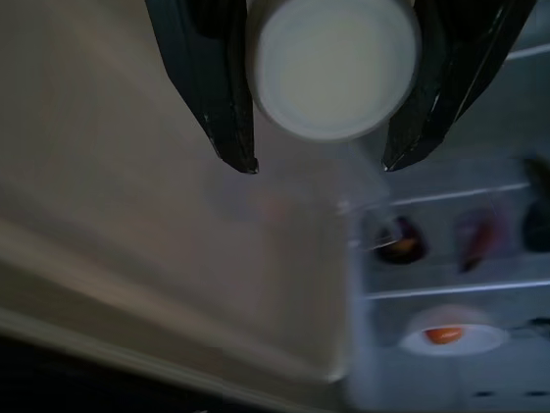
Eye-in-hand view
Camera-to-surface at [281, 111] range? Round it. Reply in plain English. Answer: 3 inches or so.
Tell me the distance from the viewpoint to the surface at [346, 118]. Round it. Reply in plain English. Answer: Approximately 3 inches.
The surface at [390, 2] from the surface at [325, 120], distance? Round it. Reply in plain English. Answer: I get 1 inch.
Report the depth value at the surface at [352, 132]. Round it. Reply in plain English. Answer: It's roughly 3 inches from the lens.
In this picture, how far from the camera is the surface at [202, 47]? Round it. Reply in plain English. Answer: It's 3 inches away.
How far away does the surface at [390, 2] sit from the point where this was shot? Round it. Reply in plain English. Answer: Maybe 3 inches.
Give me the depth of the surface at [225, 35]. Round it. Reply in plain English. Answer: Depth: 3 inches.
